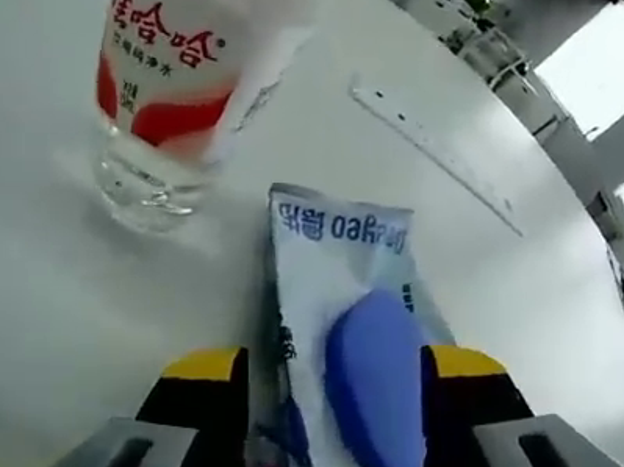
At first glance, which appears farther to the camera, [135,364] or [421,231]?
[421,231]

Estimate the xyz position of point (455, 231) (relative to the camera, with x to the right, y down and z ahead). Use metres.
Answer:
(0.128, 0.000, 0.275)

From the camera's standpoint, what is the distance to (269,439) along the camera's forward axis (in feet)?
0.389

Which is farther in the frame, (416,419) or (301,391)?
(416,419)

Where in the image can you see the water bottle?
(186, 21)

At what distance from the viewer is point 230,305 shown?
0.464 feet

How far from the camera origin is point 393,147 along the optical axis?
282 millimetres

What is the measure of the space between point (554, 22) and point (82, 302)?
5515mm

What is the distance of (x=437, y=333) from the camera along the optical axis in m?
0.183

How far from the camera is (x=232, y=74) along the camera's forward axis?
0.211ft

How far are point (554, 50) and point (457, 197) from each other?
464.6 cm

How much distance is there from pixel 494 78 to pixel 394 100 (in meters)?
3.085

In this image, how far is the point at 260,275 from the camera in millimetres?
157

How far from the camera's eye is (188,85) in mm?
65

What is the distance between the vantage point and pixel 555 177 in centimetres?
77.1

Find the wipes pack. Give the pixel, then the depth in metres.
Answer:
(351, 349), 0.133 metres

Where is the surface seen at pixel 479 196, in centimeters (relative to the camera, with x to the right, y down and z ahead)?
(19.0, -4.0, 34.0)

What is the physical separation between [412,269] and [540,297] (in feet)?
0.822

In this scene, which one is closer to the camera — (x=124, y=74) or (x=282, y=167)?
(x=124, y=74)
